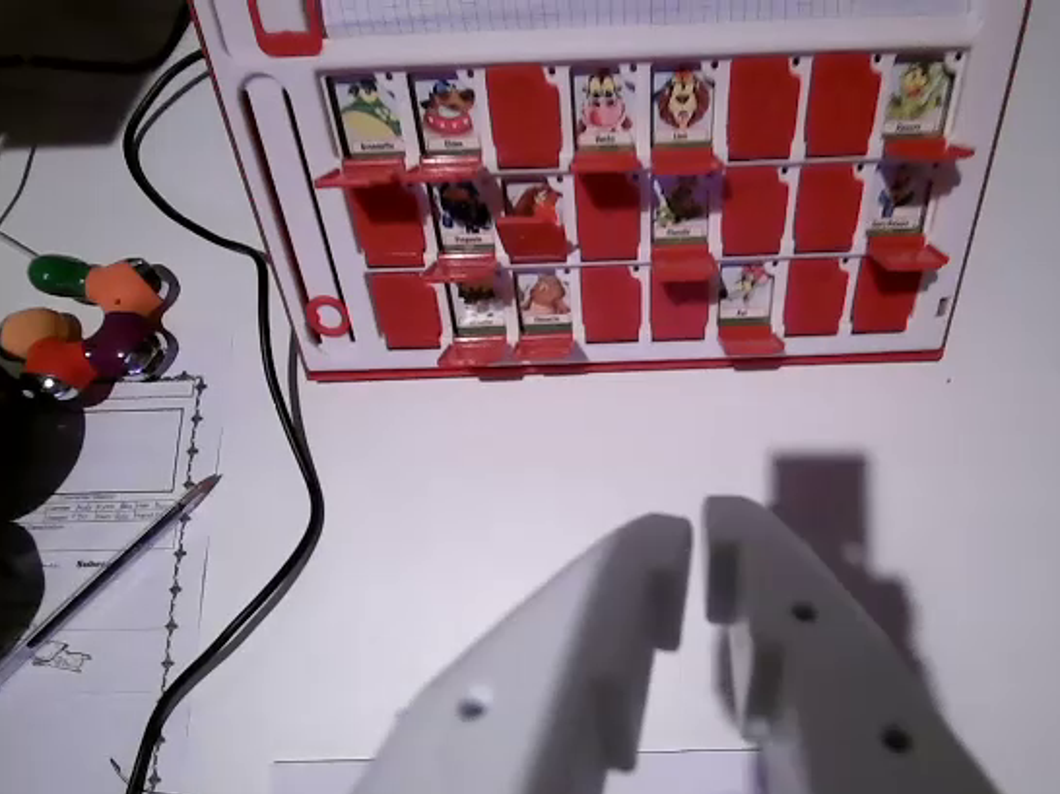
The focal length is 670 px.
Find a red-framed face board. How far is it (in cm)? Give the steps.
Position in the image: (503, 189)
Edge pixels: (249, 189), (981, 189)
Size in the image = 981 − 249 = 732 px
Real size ≈ 30.1 cm
Depth = focal length × real size ÷ size in the image = 670 × 30.1 ÷ 732 = 27.6 cm
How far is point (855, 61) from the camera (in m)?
0.256
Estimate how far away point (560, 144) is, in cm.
27.1
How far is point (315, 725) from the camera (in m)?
0.298
